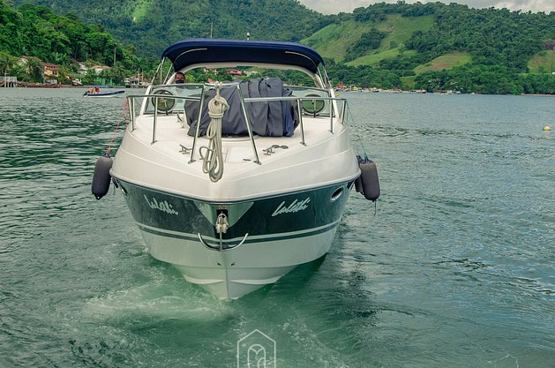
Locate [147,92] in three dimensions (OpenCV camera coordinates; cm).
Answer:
(-221, -157, 950)

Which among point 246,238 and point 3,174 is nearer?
point 246,238

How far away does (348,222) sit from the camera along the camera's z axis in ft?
40.6

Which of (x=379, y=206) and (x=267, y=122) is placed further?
(x=379, y=206)

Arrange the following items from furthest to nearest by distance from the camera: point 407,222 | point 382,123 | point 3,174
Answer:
point 382,123 > point 3,174 > point 407,222

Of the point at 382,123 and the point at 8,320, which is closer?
the point at 8,320

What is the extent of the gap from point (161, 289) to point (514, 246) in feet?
22.8

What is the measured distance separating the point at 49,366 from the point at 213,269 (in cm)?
212

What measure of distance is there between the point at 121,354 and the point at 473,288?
5433 millimetres

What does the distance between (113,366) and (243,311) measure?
1.88 meters

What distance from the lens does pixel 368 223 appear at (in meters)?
12.4

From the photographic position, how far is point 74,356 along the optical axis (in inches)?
242

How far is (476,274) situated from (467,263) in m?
0.53

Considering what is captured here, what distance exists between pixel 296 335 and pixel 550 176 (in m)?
15.9

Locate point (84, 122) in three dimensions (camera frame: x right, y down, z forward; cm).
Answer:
(-1298, -415, 3724)

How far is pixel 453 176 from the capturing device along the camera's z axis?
19.0 meters

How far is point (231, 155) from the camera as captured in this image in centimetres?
686

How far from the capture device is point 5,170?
660 inches

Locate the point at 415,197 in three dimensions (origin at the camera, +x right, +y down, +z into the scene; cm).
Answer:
(369, 35, 1522)

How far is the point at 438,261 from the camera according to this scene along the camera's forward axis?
32.9ft

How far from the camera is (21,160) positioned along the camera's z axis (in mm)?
18964

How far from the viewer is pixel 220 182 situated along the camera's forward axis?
6.19 m

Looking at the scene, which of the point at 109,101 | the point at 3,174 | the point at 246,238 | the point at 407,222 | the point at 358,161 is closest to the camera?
the point at 246,238
